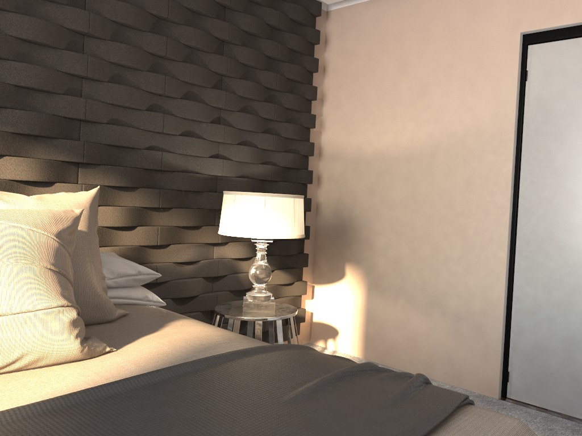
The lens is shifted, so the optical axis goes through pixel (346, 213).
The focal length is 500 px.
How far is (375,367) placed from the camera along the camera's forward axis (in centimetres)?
144

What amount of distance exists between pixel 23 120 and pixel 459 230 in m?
2.31

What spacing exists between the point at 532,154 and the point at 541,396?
1353 millimetres

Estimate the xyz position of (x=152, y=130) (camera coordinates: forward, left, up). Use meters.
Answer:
(2.60, 1.00, 0.43)

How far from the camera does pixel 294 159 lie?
3.42 m

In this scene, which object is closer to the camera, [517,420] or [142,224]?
[517,420]

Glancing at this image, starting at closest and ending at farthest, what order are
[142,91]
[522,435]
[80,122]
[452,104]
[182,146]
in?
[522,435]
[80,122]
[142,91]
[182,146]
[452,104]

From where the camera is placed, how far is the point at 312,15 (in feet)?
11.6

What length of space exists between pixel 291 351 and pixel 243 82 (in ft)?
6.59

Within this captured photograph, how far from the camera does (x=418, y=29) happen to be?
3241 mm

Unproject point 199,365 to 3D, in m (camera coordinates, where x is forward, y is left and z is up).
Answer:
(1.27, 0.37, -0.39)

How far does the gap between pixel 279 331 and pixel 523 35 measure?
2.14 metres

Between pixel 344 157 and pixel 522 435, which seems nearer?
pixel 522 435

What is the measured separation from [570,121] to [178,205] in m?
2.18

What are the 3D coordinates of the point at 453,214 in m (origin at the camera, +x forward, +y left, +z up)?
(3.06, -0.66, -0.01)

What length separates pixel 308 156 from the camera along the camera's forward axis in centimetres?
359

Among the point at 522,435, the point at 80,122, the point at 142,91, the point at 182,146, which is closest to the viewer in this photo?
the point at 522,435

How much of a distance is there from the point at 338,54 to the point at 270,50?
63 centimetres

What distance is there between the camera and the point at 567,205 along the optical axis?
2.70 metres

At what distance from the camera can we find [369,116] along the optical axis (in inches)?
137

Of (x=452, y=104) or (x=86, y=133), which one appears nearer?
(x=86, y=133)

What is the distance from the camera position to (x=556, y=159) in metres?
2.74

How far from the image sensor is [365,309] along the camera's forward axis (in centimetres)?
347
